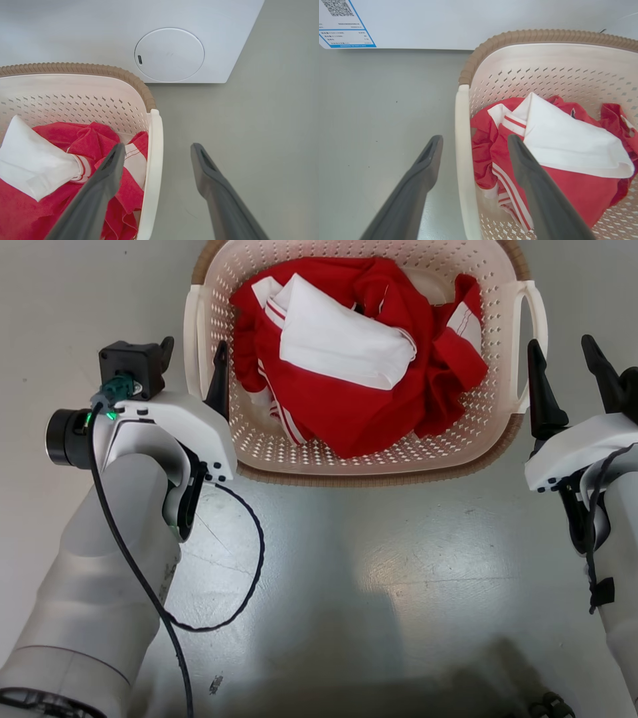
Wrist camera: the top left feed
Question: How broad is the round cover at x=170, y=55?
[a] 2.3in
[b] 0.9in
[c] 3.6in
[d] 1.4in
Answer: [c] 3.6in

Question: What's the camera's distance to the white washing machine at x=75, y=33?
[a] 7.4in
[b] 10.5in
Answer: [a] 7.4in

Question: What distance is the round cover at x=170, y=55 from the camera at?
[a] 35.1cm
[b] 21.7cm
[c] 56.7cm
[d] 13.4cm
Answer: [b] 21.7cm

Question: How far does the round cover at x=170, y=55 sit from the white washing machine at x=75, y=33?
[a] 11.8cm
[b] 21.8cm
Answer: [a] 11.8cm

